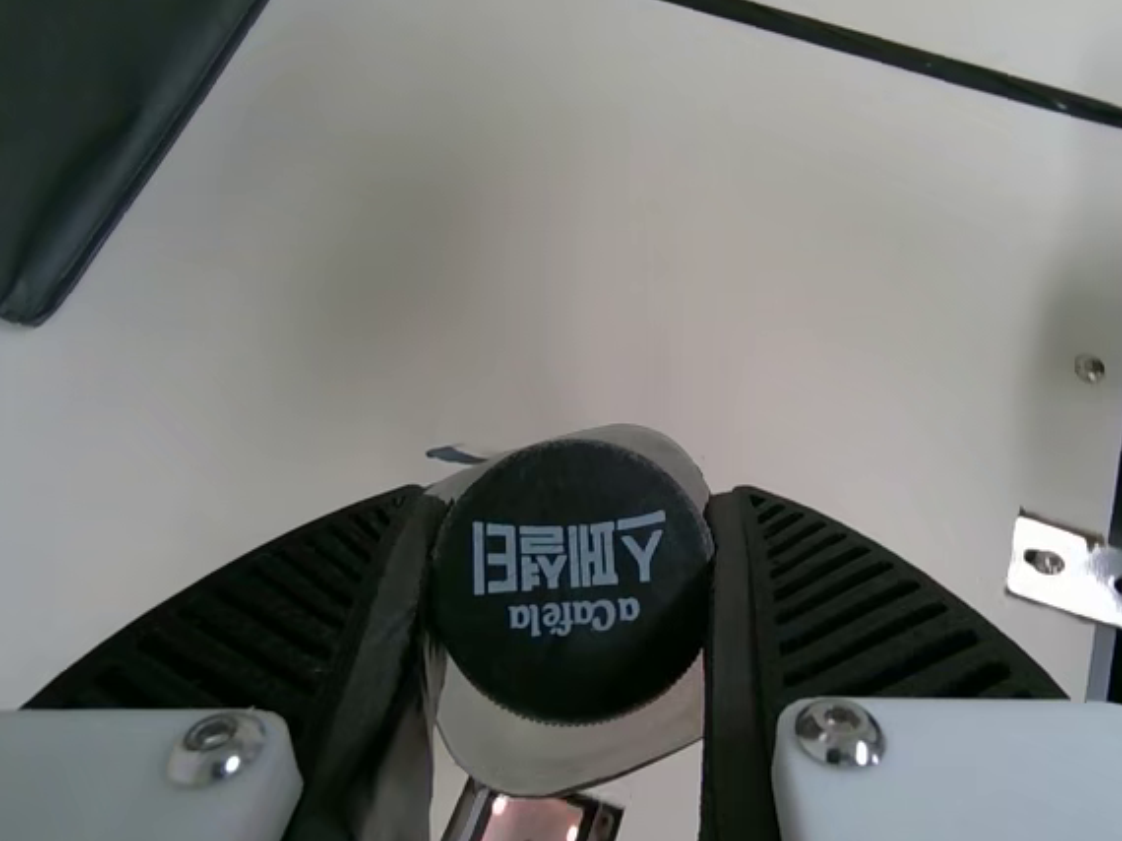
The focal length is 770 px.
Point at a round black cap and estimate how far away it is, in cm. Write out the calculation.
Pixel: (571, 558)
Opposite edges: (561, 722), (580, 439)
Size in pixels = sqrt((580 - 561)**2 + (722 - 439)**2) = 284 px
True size ~ 3.9 cm
Distance = focal length * true size / size in pixels = 770 * 3.9 / 284 = 10.6 cm
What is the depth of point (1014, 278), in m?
0.367
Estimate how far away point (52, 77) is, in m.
0.311
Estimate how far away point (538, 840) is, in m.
0.283
